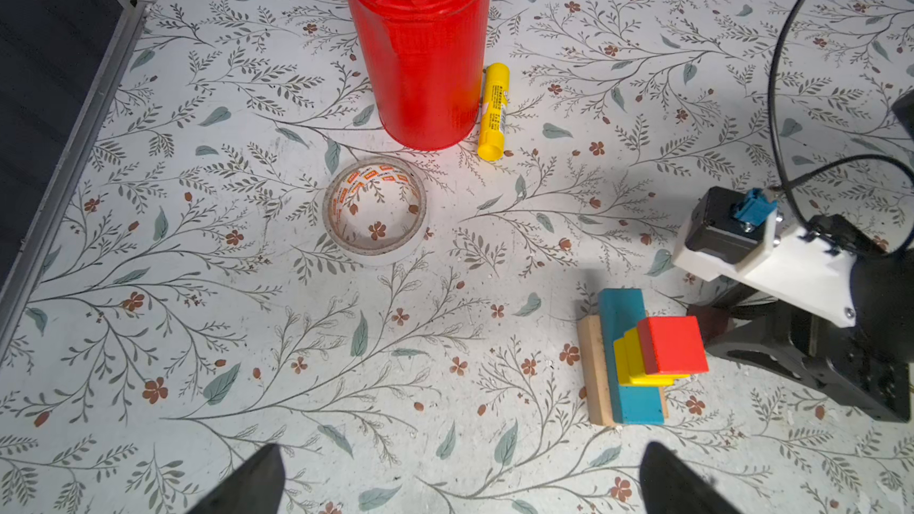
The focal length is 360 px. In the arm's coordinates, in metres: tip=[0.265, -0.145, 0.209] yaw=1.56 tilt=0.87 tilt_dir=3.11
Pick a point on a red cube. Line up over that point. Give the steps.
Red cube: pixel (675, 344)
Where the gripper would land: (450, 437)
Offset right in the picture ≈ 0.129 m
Offset up in the picture ≈ 0.047 m
Picture right, in the arm's axes = (cos(yaw), sin(yaw)) = (cos(1.56), sin(1.56)) = (0.011, 1.000)
Picture up, in the arm's axes = (-sin(yaw), cos(yaw)) = (-1.000, 0.011)
Move = offset right · picture right + offset up · picture up = 0.129 · (0.011, 1.000) + 0.047 · (-1.000, 0.011) = (-0.046, 0.130) m
New position = tip + move = (0.265, -0.145) + (-0.046, 0.130) = (0.219, -0.015) m
Length of the move = √((-0.046)² + 0.130²) = 0.138 m
Lined up already (within 0.02 m)? 0.138 ≥ 0.02, so no
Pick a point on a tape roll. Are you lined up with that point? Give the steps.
Tape roll: pixel (376, 209)
Where the gripper would land: (450, 437)
Offset right in the picture ≈ -0.071 m
Offset up in the picture ≈ 0.184 m
Picture right, in the arm's axes = (cos(yaw), sin(yaw)) = (cos(1.56), sin(1.56)) = (0.011, 1.000)
Picture up, in the arm's axes = (-sin(yaw), cos(yaw)) = (-1.000, 0.011)
Move = offset right · picture right + offset up · picture up = -0.071 · (0.011, 1.000) + 0.184 · (-1.000, 0.011) = (-0.185, -0.069) m
New position = tip + move = (0.265, -0.145) + (-0.185, -0.069) = (0.080, -0.214) m
Length of the move = √((-0.185)² + (-0.069)²) = 0.197 m
Lined up (within 0.02 m)? 0.197 ≥ 0.02, so no
